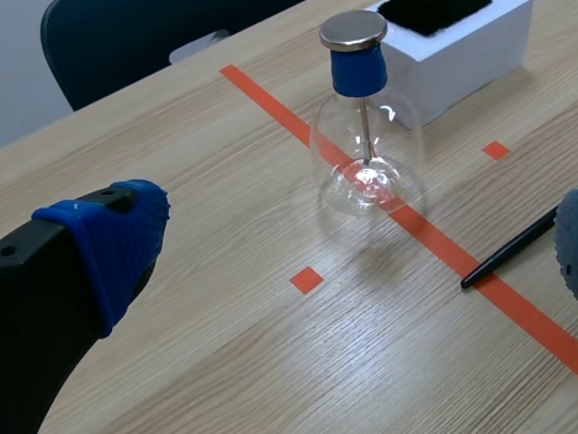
- How far into the scene is the point at column 185, row 407, counting from the camera?
- about 13 in
- what depth is the point at column 169, row 233 at
- about 18 in
- What is the depth value of the point at column 16, row 196?
- about 20 in
- Need to know the nearer one: the point at column 425, row 234 or the point at column 376, row 380.
- the point at column 376, row 380
- How long would a straight line from the point at column 104, row 146 to the point at column 169, row 233 be?
- about 7 in
- Depth estimate for the point at column 104, row 146, please.
- about 22 in
